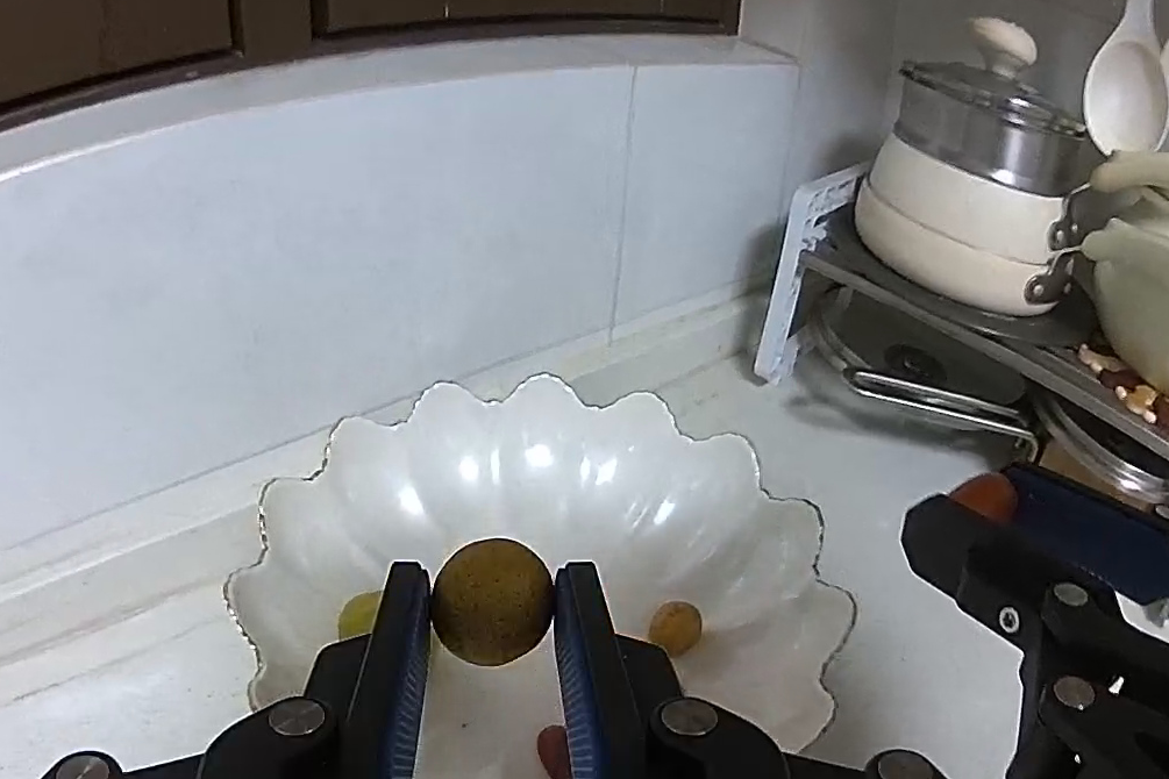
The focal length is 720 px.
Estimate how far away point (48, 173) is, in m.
0.247
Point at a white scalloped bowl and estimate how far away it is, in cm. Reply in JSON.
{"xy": [670, 515], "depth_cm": 39.7}
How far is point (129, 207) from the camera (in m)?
0.276
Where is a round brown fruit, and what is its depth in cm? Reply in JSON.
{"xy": [676, 626], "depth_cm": 33.4}
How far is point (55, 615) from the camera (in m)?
0.331
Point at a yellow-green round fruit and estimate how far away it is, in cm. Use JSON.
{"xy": [489, 615], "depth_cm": 11.7}
